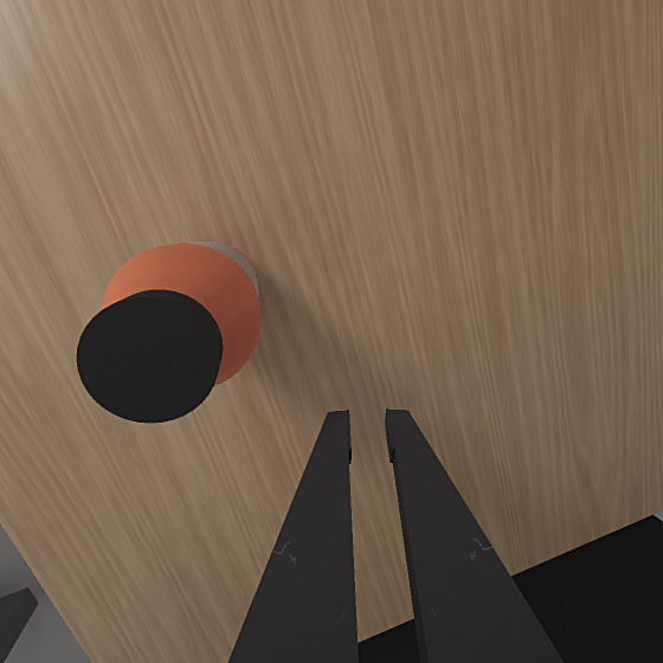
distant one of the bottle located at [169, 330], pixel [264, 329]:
pixel [264, 329]
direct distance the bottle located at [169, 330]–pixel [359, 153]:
182 millimeters
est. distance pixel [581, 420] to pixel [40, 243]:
389 millimeters
